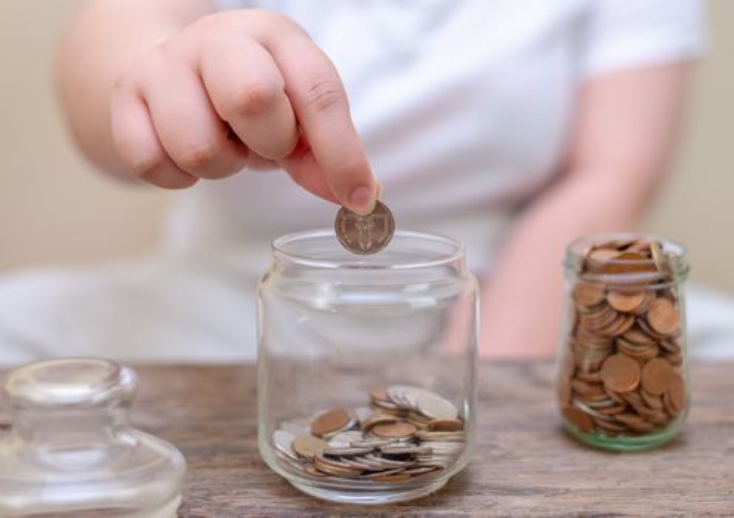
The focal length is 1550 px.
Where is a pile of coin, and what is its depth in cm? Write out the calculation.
Location: (623, 342)
Edge pixels: (619, 435), (631, 239)
Apparent size = sqrt((631 - 619)^2 + (435 - 239)^2) = 196 px
Real size: about 7.1 cm
Distance from the camera = focal length * real size / apparent size = 1550 * 7.1 / 196 = 56.1 cm
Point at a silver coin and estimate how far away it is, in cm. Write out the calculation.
Location: (364, 230)
Edge pixels: (336, 233), (394, 227)
Apparent size = sqrt((394 - 336)^2 + (233 - 227)^2) = 58 px
Real size: about 2.0 cm
Distance from the camera = focal length * real size / apparent size = 1550 * 2.0 / 58 = 53.4 cm
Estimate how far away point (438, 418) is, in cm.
53.9
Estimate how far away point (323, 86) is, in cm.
51.7
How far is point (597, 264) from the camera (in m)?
0.560
